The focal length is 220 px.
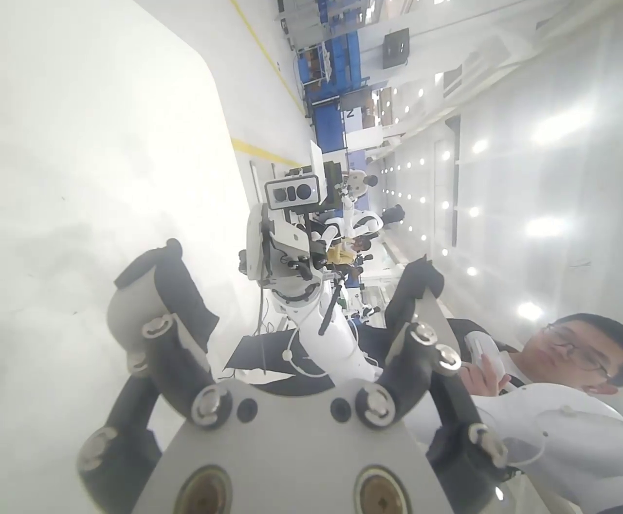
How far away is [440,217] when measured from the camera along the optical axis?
623.3cm

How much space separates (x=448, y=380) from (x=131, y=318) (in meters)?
0.113

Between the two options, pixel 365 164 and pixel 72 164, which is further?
pixel 365 164

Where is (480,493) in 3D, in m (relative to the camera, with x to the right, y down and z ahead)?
(0.047, 0.062, 0.057)

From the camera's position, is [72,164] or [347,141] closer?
[72,164]

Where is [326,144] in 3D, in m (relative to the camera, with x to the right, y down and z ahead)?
(0.662, -2.759, 5.385)

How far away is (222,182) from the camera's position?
487 millimetres

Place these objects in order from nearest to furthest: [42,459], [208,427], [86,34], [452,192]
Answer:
1. [208,427]
2. [42,459]
3. [86,34]
4. [452,192]

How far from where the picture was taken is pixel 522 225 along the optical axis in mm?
4247

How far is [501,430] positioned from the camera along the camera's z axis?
0.337 m

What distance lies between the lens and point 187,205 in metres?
0.374

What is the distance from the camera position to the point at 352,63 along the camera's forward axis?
178.13 inches

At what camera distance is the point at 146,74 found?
0.321 metres

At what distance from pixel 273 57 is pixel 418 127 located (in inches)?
172.01

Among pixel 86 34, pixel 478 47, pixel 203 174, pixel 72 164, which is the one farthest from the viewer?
pixel 478 47

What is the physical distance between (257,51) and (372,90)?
131.95 inches

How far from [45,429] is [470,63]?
22.907 ft

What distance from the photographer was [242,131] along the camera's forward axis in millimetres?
2113

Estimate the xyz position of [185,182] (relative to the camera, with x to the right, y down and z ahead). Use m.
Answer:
(-0.197, -0.127, 0.376)

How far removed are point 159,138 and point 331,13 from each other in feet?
17.862

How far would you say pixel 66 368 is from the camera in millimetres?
200

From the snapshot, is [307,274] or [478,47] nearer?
[307,274]

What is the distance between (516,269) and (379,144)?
4204mm
